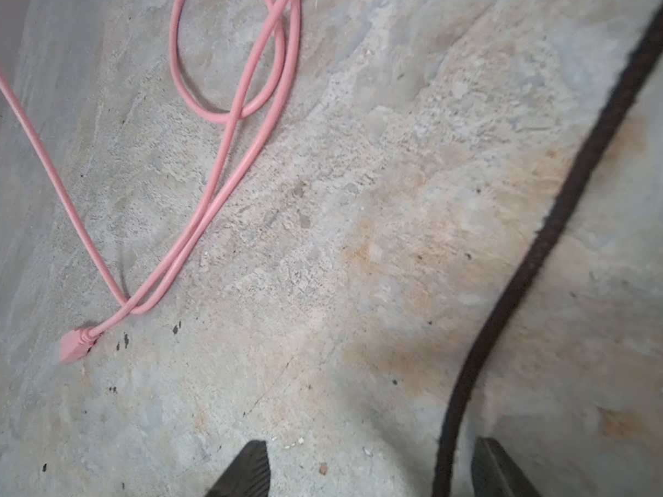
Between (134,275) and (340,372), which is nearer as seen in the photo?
(340,372)

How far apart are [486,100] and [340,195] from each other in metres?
0.057

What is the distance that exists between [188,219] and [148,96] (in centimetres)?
9.5

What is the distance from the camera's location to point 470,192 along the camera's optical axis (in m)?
0.106

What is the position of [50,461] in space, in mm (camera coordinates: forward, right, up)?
(252, -175, -125)

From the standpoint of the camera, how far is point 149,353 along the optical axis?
7.83 inches

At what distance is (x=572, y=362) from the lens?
84 millimetres

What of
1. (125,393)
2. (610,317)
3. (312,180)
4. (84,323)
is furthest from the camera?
(84,323)

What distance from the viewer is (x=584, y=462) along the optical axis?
80 mm

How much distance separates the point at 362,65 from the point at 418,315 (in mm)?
89

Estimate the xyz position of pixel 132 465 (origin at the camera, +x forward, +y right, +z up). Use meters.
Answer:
(0.194, -0.097, -0.100)

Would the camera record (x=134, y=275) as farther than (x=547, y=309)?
Yes

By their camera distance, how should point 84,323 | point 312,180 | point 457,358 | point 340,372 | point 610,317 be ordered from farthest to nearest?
1. point 84,323
2. point 312,180
3. point 340,372
4. point 457,358
5. point 610,317

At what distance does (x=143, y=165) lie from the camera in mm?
231

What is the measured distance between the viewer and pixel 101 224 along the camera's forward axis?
10.03 inches

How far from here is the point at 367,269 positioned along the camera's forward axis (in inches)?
4.90

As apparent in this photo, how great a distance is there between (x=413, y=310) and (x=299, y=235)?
0.181 ft

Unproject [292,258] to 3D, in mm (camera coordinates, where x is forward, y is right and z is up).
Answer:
(147, -14, -4)

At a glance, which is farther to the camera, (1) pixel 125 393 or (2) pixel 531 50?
(1) pixel 125 393

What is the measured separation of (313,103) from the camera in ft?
0.496

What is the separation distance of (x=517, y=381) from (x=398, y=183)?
66 millimetres

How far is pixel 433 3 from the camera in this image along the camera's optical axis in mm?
123

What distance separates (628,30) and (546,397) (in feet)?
0.291
